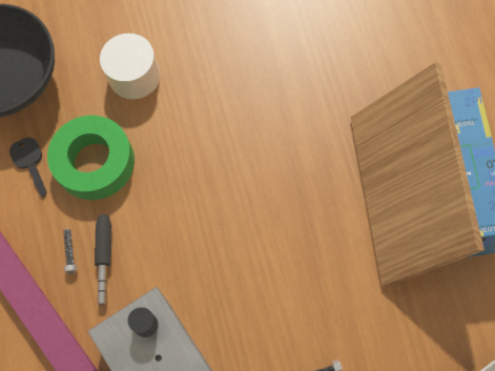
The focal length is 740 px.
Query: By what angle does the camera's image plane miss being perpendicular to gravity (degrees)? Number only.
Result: 22
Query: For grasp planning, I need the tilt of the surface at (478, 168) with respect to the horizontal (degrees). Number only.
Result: 0
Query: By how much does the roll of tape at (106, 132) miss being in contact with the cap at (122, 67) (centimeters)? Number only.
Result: 3
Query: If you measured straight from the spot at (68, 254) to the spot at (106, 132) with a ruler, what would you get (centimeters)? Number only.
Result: 10
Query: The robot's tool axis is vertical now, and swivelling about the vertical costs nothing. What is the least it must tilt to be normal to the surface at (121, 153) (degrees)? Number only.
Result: 0
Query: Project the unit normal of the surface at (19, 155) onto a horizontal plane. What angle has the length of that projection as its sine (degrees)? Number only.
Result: 0
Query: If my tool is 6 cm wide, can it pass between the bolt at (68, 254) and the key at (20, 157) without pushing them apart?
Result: No
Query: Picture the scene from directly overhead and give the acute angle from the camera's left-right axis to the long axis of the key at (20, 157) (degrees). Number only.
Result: 65
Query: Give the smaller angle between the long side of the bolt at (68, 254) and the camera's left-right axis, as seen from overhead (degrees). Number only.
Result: 81
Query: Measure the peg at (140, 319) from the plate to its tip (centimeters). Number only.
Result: 2
